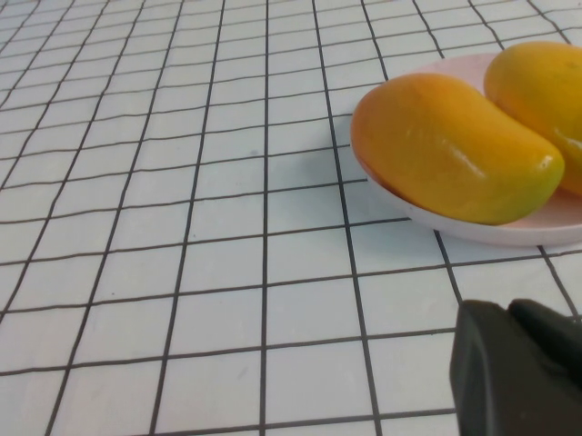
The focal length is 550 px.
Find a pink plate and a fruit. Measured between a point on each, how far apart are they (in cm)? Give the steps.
Pink plate: pixel (556, 224), depth ≈ 29.6 cm
Fruit: pixel (437, 144), depth ≈ 28.0 cm
Difference across the image ≈ 7.9 cm
Depth difference = 29.6 − 28.0 = 1.6 cm
Distance = √(difference across the image² + depth difference²) = √(7.9² + 1.6²) = 8.1 cm
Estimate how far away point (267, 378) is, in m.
0.259
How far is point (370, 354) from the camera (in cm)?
26.0
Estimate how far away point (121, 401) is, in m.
0.263
